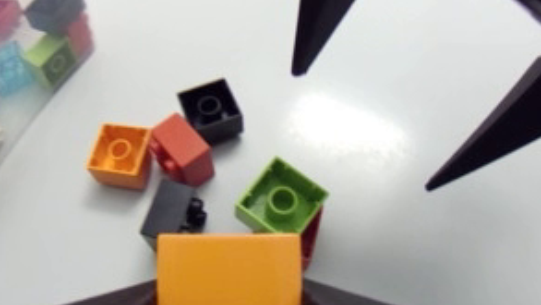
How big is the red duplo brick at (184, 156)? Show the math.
Real size ≈ 4.0 cm
Endpoints: (157, 124), (203, 180)
Size in the image = √((203 − 157)² + (180 − 124)²) = 72 px
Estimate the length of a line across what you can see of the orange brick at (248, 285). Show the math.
Real size ≈ 3.1 cm
Endpoints: (157, 285), (301, 285)
Size in the image = 301 − 157 = 144 px
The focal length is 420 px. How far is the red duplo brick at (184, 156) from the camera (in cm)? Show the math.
Depth = focal length × real size ÷ size in the image = 420 × 4.0 ÷ 72 = 23.3 cm
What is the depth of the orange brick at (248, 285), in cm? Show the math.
Depth = focal length × real size ÷ size in the image = 420 × 3.1 ÷ 144 = 9.0 cm
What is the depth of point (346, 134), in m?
0.256
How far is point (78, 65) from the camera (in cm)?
29.4
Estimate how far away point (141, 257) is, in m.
0.228
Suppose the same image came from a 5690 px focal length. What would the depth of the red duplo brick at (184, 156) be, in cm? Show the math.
Depth = focal length × real size ÷ size in the image = 5690 × 4.0 ÷ 72 = 316.1 cm
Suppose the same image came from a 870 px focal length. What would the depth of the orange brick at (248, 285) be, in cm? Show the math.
Depth = focal length × real size ÷ size in the image = 870 × 3.1 ÷ 144 = 18.7 cm
